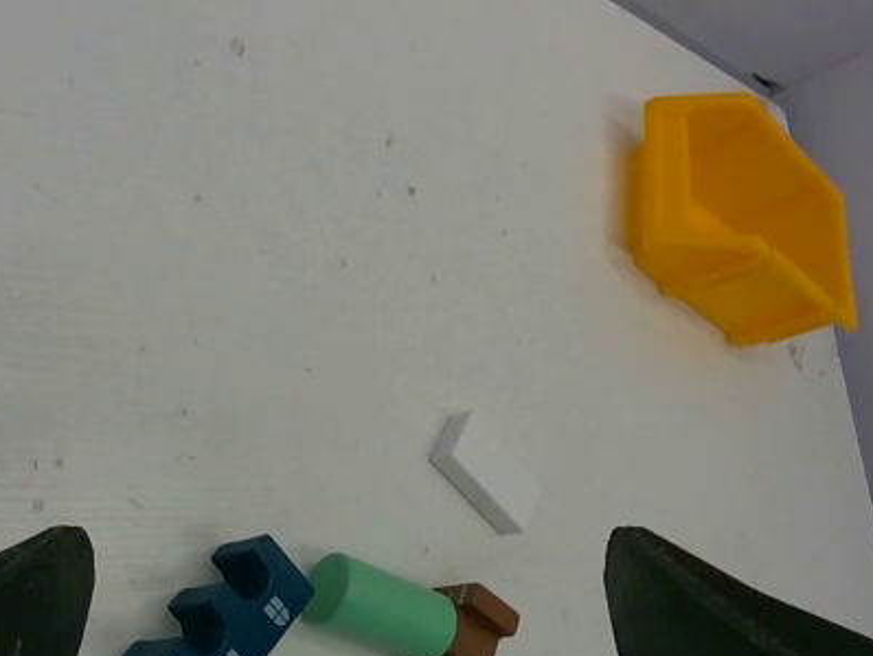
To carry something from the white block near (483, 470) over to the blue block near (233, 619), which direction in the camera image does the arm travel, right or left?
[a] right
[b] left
b
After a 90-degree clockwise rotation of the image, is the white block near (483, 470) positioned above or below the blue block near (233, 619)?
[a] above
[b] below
b
